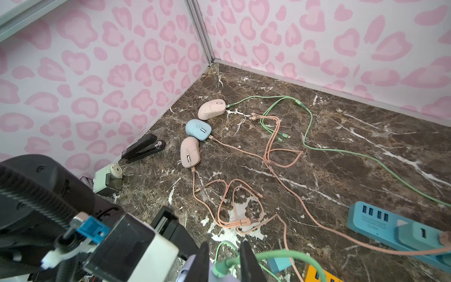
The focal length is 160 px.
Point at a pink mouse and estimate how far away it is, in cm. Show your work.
Pixel: (211, 109)
Opposite edges: (197, 114), (225, 104)
Apparent span = sqrt((225 - 197)**2 + (114 - 104)**2) = 30 px
True span ~ 10.6 cm
Distance from the camera = focal length * true span / apparent span = 160 * 10.6 / 30 = 56.5 cm
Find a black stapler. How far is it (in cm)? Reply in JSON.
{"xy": [144, 149], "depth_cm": 58.3}
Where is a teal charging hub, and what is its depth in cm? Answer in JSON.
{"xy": [370, 219], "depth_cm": 29.2}
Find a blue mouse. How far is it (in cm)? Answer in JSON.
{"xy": [197, 129], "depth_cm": 52.4}
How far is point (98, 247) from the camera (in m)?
0.089
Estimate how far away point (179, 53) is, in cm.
68.5
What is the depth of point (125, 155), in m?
0.551
